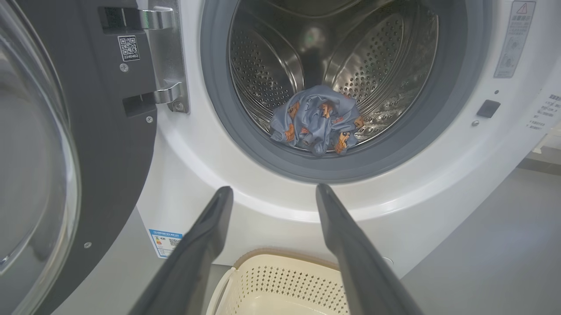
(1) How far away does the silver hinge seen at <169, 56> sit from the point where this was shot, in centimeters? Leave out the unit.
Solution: 23.0
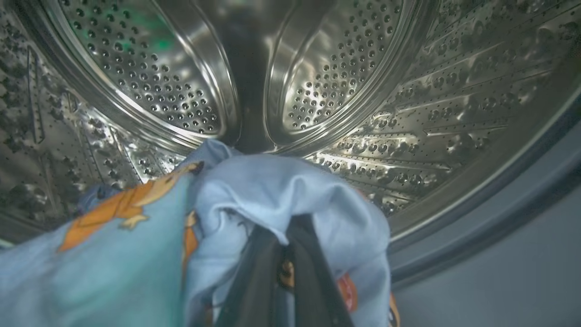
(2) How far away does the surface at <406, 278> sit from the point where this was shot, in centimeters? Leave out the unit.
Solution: 13.2
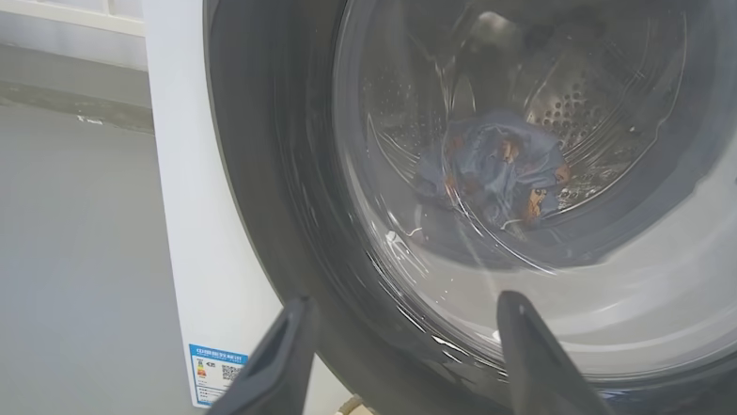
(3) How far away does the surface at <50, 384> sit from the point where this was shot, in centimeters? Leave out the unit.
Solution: 60.8
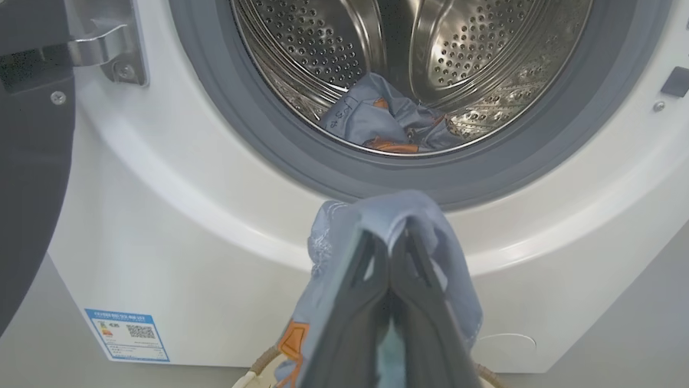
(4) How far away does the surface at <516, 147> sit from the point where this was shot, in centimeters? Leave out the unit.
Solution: 32.3
